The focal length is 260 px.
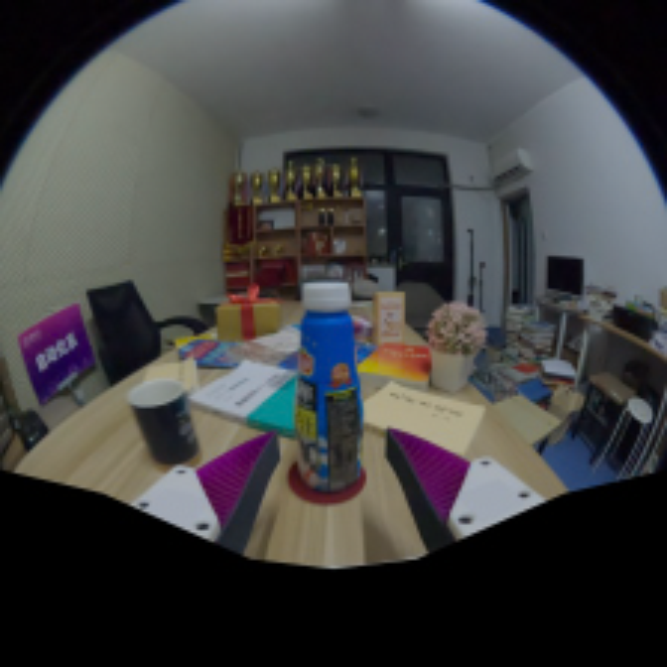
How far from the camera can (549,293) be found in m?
2.05

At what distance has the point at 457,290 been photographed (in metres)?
3.36

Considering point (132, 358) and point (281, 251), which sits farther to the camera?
point (281, 251)

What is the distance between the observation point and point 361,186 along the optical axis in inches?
116.91

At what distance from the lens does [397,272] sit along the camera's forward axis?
11.077ft

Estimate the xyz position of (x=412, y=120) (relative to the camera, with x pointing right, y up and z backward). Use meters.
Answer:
(1.033, 2.829, -2.464)

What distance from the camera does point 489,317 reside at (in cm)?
342.3

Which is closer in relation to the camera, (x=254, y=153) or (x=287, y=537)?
(x=287, y=537)

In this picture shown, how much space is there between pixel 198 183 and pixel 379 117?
2.42m

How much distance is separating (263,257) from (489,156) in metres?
3.77

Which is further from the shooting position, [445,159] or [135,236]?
[445,159]

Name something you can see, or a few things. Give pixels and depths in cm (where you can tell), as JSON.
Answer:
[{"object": "water bottle", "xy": [329, 388]}, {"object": "dark cup", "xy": [162, 421], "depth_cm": 22.4}, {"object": "long wooden table", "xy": [105, 448]}, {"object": "black office chair", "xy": [126, 323], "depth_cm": 117.0}]

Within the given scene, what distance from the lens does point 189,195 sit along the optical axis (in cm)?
210.6

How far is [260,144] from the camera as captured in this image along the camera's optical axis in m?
2.89

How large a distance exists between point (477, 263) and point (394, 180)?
5.446 feet

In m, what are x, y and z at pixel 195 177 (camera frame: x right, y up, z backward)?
(-1.510, 1.669, -2.117)

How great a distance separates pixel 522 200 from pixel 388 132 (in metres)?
2.10

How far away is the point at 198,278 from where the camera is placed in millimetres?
2538
